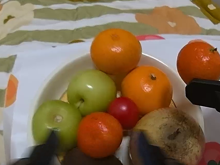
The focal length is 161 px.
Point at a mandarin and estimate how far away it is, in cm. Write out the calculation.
Position in the image: (99, 134)
Endpoints: (77, 135), (123, 135)
Apparent span = 123 − 77 = 46 px
Actual span ≈ 3.9 cm
Depth = focal length × actual span / apparent span = 161 × 3.9 / 46 = 13.7 cm
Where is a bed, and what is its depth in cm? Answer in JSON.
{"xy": [72, 9], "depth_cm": 61.9}
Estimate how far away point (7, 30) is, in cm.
57.3
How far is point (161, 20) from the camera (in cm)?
56.3
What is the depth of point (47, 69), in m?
0.241
